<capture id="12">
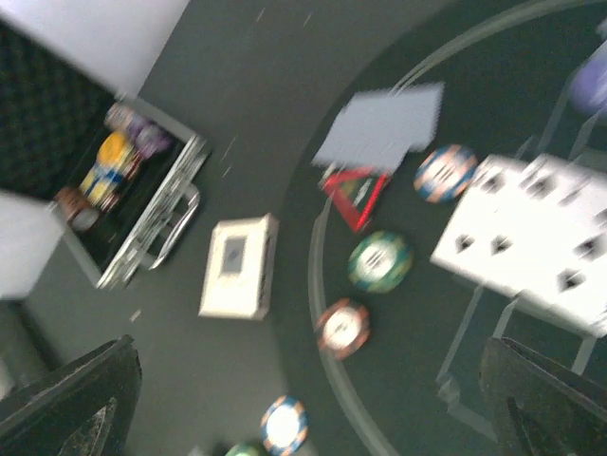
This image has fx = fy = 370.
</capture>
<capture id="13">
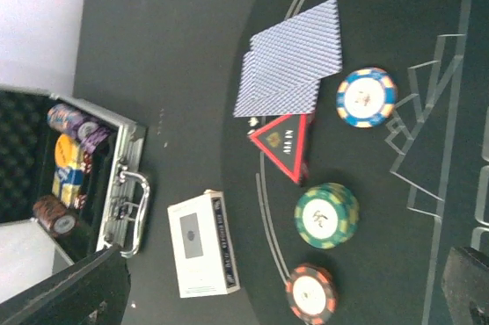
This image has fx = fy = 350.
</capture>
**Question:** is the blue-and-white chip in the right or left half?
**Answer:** right

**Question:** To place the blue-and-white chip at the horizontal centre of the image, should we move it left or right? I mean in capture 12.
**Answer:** left

